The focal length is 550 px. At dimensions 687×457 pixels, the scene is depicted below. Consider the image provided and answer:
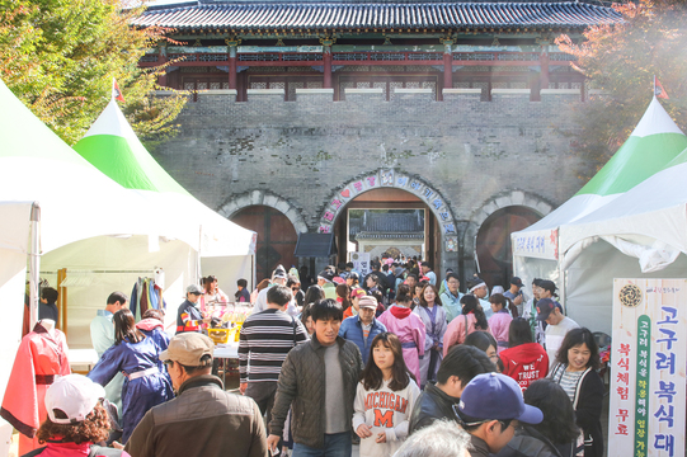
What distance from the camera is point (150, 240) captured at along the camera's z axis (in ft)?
20.4

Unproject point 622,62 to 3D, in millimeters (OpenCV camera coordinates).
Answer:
(5167, -3063, 10156)

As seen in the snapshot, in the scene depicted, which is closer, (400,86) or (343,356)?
(343,356)

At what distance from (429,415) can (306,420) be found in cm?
91

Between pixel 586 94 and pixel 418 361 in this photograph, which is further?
pixel 586 94

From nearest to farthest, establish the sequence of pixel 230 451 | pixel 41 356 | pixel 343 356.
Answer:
pixel 230 451 < pixel 343 356 < pixel 41 356

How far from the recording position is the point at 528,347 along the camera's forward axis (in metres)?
3.85

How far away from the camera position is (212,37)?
15390 millimetres

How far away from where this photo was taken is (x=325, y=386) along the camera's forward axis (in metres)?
3.22

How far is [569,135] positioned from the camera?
13.5m

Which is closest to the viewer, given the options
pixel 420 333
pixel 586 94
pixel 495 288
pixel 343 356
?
pixel 343 356

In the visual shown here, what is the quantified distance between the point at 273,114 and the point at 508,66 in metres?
6.64

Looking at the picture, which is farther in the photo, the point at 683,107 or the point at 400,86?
the point at 400,86

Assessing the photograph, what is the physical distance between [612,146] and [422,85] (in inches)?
243

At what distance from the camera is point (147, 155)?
8.46 m

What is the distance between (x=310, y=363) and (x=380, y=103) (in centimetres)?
1234

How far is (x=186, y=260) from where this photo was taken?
8.47m

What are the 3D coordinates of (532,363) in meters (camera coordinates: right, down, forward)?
(1.33, 0.95, 3.84)

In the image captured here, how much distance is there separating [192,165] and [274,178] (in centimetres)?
225

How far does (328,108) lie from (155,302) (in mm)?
8717

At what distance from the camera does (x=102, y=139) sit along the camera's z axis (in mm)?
7894

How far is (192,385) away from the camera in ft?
7.72

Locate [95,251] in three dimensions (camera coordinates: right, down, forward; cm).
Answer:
(-373, 36, 851)
